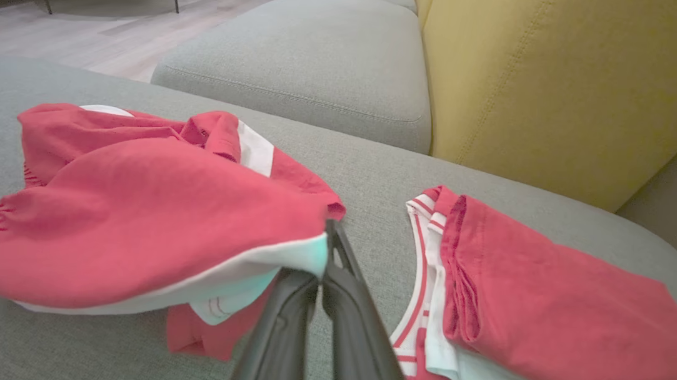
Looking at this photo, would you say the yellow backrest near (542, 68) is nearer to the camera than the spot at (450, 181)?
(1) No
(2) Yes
1
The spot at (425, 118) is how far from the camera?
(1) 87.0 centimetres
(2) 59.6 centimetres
2
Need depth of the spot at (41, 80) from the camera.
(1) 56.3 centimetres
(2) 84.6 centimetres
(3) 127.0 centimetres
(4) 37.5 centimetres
4
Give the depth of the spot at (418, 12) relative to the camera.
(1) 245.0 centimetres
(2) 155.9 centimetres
2
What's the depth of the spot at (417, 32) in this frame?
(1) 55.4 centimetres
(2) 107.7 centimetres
2
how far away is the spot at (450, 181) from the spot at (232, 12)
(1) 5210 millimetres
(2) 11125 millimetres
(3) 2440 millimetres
3
